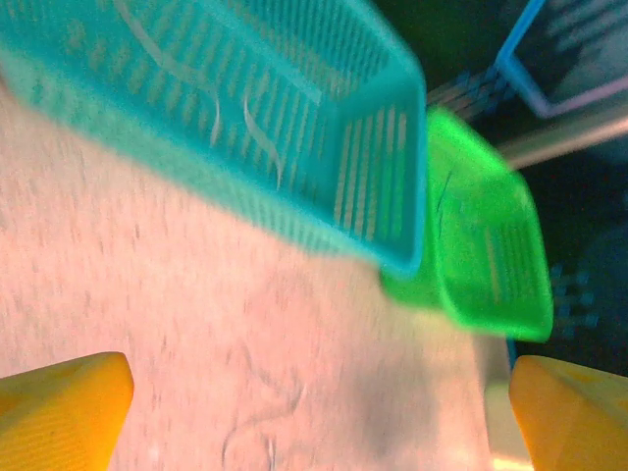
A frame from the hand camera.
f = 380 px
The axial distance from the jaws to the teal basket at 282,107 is 35.8cm.
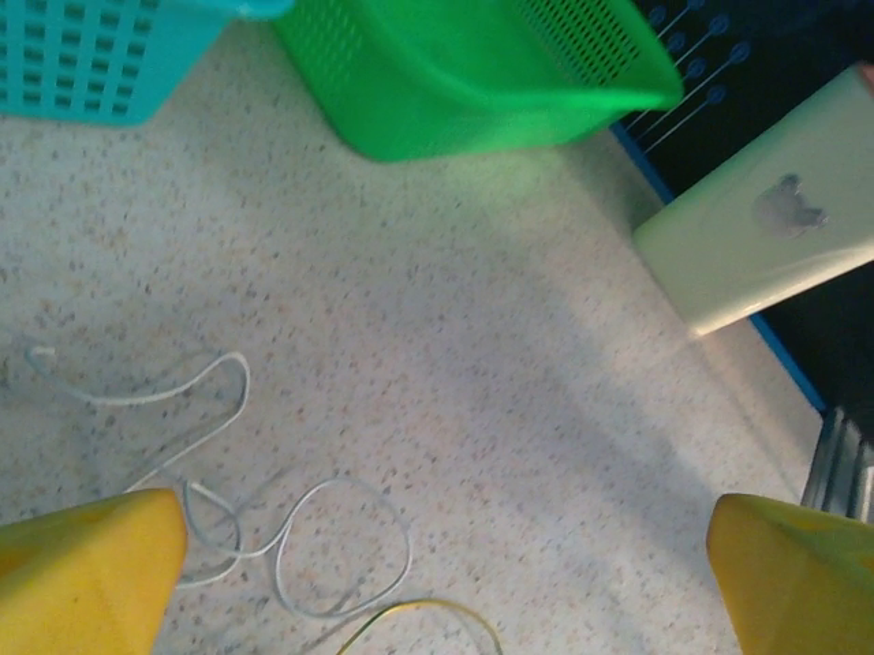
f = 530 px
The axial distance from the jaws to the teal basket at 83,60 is 15.6cm.
